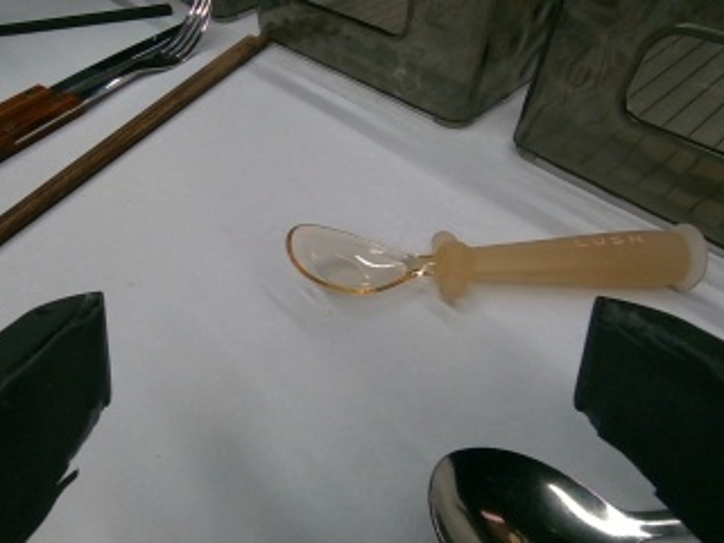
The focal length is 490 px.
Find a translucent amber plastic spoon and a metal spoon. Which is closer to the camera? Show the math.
Translucent amber plastic spoon: pixel (639, 259), depth ≈ 15.1 cm
Metal spoon: pixel (503, 501), depth ≈ 10.5 cm
Comparison: 10.5 < 15.1
Answer: metal spoon
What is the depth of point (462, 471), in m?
0.108
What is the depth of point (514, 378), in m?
0.141
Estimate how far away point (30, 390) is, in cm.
6.2
